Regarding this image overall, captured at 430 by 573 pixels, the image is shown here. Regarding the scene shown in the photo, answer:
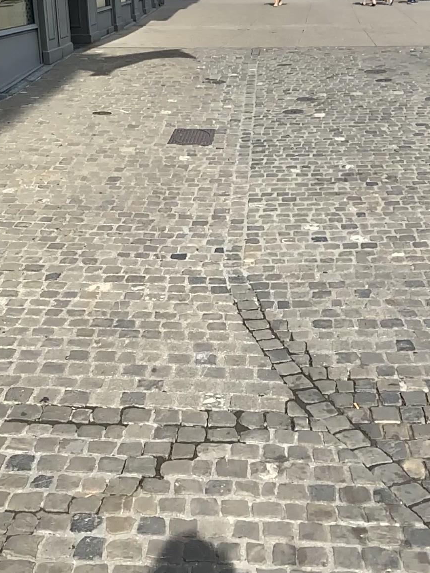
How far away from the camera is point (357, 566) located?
219 centimetres

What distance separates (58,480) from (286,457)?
748 mm

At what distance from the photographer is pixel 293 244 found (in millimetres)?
4440

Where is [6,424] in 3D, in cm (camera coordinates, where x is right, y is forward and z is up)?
(-74, 281, -49)

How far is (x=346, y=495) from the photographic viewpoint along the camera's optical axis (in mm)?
2477

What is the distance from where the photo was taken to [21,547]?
2218 millimetres

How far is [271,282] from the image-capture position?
3.98 meters

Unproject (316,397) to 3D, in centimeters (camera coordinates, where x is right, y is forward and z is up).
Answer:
(38, 300, -42)

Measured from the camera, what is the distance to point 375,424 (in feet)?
9.31

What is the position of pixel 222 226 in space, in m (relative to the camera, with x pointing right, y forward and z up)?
(0.05, 4.72, 0.36)

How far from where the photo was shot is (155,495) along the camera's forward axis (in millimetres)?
2465

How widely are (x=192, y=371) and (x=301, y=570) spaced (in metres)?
1.15

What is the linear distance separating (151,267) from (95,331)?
75 cm

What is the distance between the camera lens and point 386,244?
4.42 meters

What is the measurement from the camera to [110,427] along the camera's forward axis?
2.81 m
